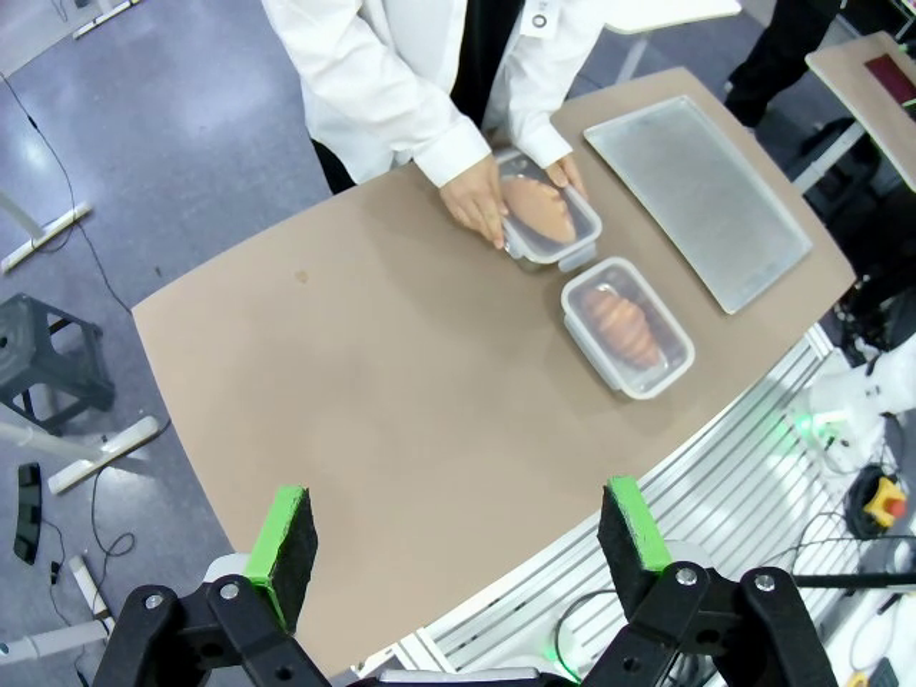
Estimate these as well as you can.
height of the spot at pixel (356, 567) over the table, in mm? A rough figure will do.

about 0 millimeters

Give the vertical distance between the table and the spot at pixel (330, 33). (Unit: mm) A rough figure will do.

about 286 millimeters

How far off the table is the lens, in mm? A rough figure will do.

about 669 millimeters

